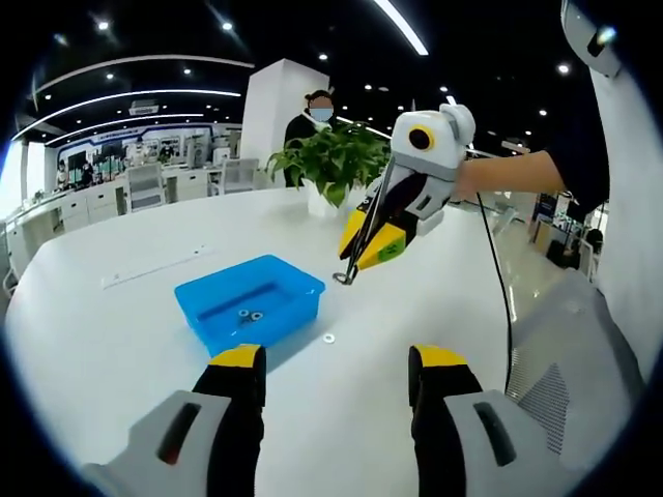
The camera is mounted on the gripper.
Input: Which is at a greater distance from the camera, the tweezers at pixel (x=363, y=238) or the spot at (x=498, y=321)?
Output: the spot at (x=498, y=321)
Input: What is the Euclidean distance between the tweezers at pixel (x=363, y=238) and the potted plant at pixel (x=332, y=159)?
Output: about 48.0 centimeters
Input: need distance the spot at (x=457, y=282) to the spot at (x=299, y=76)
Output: about 371.1 centimeters
